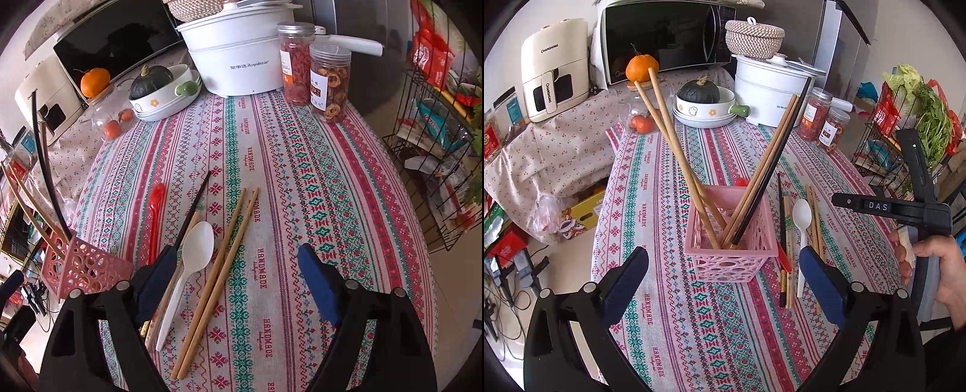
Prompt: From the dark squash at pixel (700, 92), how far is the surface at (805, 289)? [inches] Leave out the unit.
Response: 17.3

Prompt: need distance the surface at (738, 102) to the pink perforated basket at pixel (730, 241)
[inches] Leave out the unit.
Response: 16.3

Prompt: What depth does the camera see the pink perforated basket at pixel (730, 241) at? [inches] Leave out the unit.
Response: 7.9

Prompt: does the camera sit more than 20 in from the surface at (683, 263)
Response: no

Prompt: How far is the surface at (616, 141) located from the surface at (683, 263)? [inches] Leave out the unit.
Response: 18.1

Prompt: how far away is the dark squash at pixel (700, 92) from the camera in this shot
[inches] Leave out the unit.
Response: 15.1

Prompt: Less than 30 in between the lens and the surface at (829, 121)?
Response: yes

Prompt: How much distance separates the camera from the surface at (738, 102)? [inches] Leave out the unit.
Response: 18.5

